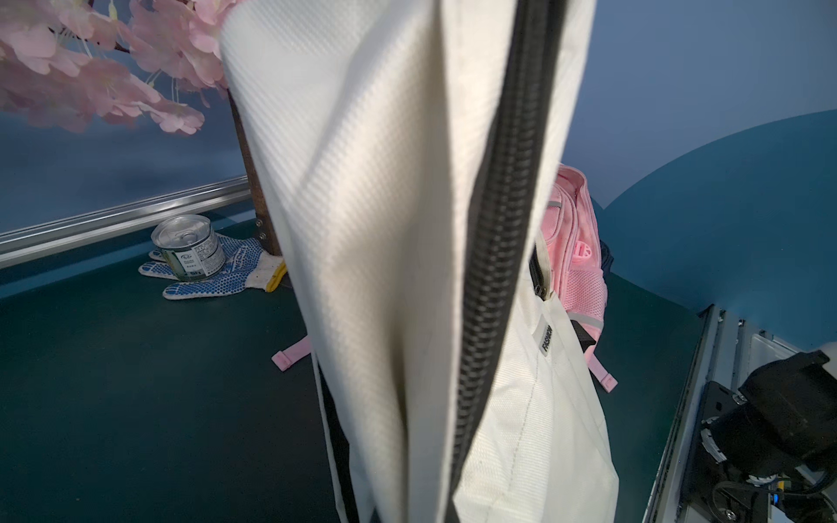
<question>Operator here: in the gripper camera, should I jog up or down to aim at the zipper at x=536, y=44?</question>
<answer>up</answer>
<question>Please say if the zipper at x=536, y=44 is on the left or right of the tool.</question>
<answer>right</answer>
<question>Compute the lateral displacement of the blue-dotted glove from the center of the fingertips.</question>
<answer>left by 23.8 centimetres</answer>
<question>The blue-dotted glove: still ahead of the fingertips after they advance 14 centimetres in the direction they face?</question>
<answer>yes</answer>
